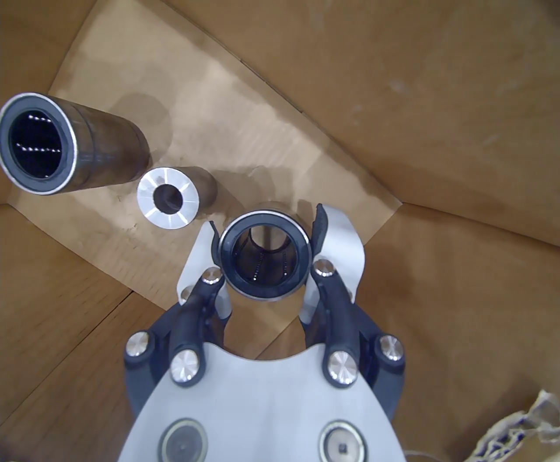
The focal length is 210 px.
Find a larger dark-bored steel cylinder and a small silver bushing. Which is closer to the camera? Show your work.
Larger dark-bored steel cylinder: pixel (65, 144), depth ≈ 9.6 cm
Small silver bushing: pixel (167, 204), depth ≈ 13.3 cm
Compare the depths: 9.6 < 13.3
Closer to the camera: larger dark-bored steel cylinder
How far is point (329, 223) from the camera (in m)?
0.099
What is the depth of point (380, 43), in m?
0.057
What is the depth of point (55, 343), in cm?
12.2
